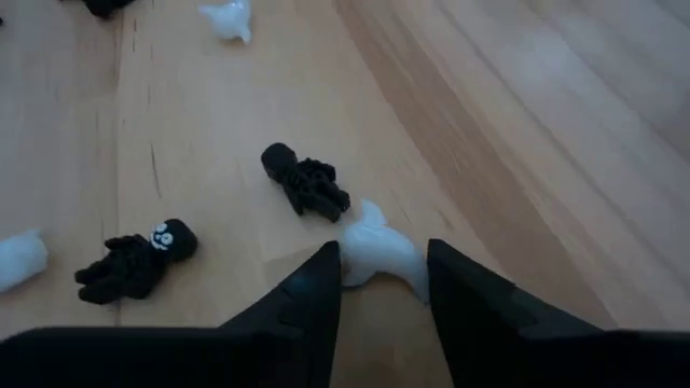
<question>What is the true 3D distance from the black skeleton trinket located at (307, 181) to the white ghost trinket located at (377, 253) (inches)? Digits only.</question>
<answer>1.3</answer>
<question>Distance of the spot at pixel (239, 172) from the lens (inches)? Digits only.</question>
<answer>5.2</answer>
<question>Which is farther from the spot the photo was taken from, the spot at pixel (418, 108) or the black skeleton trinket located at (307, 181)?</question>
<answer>spot at pixel (418, 108)</answer>
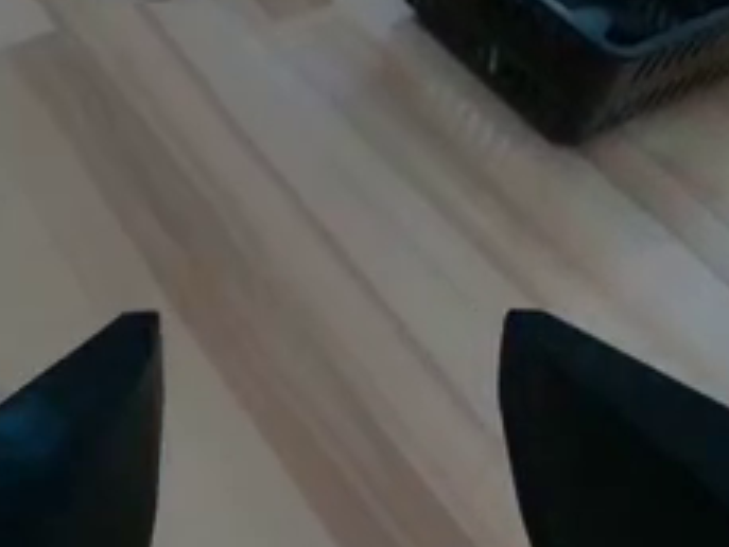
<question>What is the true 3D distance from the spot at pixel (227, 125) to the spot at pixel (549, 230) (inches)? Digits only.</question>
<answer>4.1</answer>
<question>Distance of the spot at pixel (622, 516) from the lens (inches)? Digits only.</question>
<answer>3.3</answer>
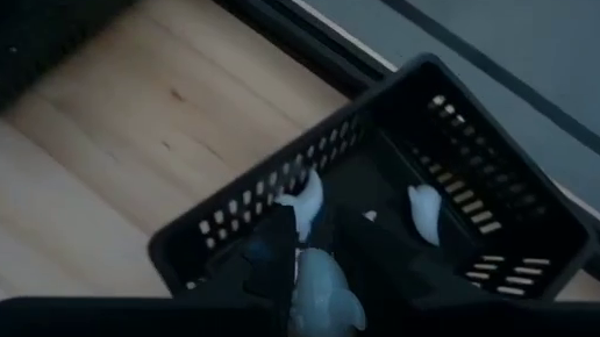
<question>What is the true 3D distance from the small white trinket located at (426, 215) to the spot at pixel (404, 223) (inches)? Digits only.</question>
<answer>0.5</answer>
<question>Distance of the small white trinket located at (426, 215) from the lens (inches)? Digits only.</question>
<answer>8.0</answer>
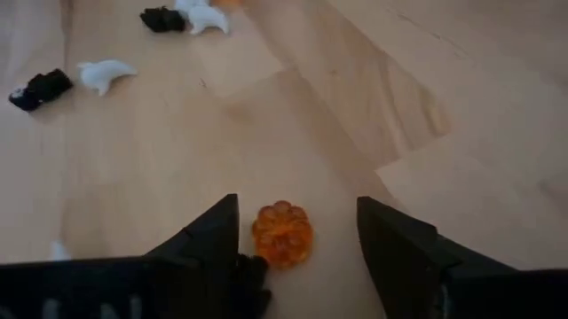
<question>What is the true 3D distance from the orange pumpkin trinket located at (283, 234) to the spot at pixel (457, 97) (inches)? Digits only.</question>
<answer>4.1</answer>
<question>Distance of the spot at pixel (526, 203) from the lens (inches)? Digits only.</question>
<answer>4.1</answer>
